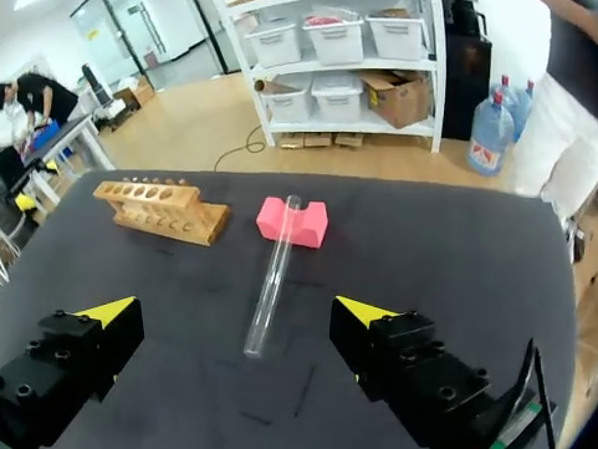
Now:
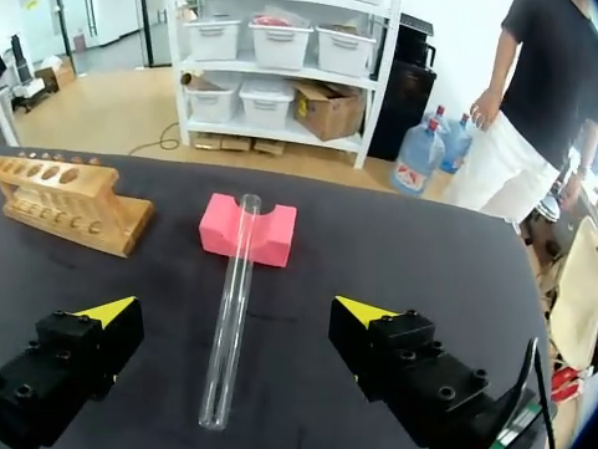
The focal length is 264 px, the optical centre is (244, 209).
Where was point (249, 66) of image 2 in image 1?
[314, 65]
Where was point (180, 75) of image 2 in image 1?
[253, 82]
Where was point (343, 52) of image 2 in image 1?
[397, 38]
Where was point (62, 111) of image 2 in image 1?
[148, 126]
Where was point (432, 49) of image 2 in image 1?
[481, 16]
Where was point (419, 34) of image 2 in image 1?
[465, 2]
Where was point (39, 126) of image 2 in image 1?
[127, 143]
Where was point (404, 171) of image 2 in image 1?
[479, 150]
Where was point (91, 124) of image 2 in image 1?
[178, 136]
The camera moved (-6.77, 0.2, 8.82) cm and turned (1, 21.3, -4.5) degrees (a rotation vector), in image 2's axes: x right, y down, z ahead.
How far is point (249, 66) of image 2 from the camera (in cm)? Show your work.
Same point in image 1: (314, 65)
Lens distortion: too large to triangulate
Depth ≈ 122.3 cm
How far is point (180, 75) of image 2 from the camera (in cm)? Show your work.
Same point in image 1: (253, 82)
Lens distortion: too large to triangulate
Depth ≈ 133.3 cm
